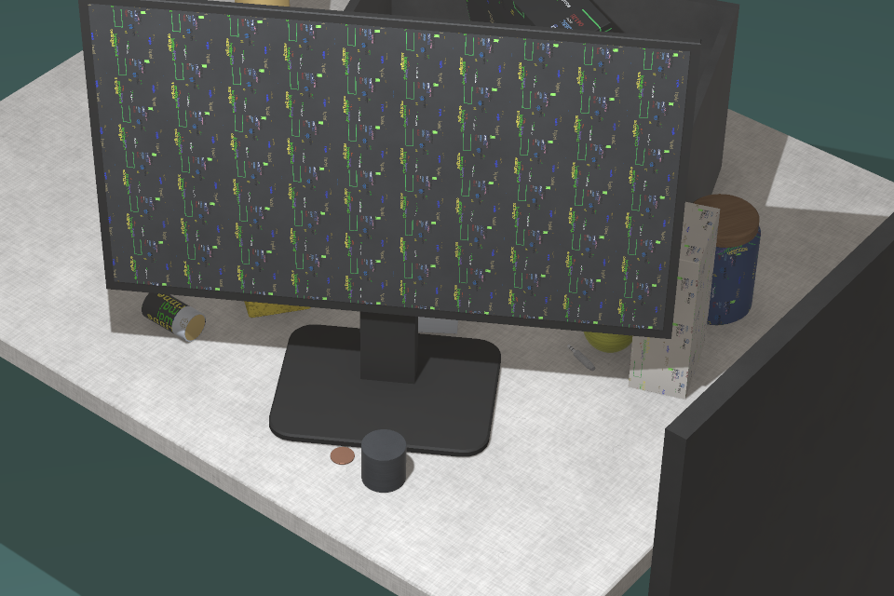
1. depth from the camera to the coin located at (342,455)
2.37 metres.
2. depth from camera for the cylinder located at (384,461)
2.31 metres.
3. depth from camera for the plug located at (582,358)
2.48 metres.
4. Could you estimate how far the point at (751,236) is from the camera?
2.47 metres.
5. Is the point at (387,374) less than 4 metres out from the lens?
Yep.
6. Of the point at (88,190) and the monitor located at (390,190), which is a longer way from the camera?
The point at (88,190).
